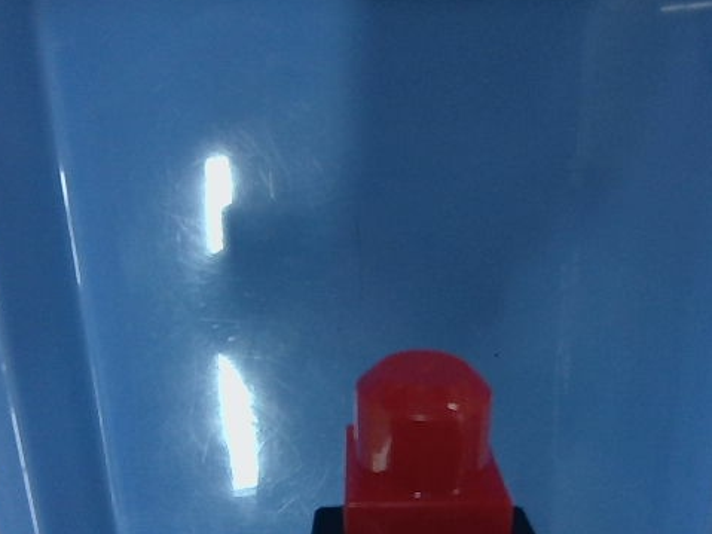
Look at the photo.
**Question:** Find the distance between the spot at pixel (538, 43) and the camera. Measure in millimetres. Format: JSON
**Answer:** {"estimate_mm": 203}

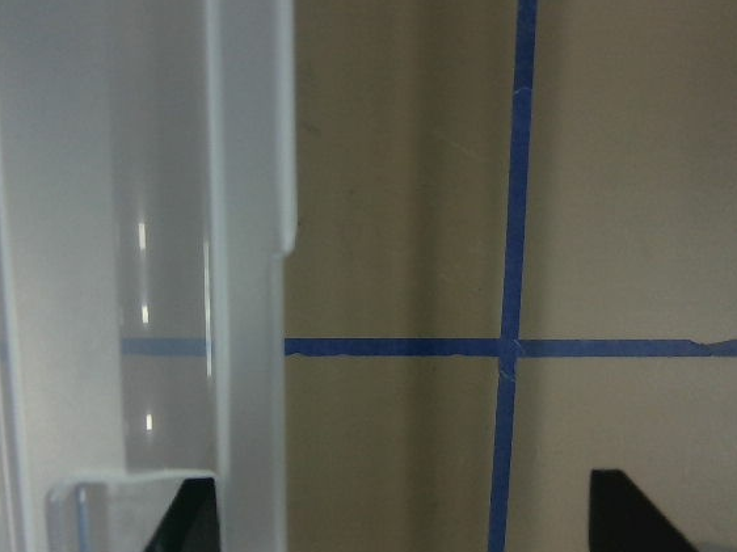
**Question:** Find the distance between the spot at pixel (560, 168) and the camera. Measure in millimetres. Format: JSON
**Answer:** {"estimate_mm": 321}

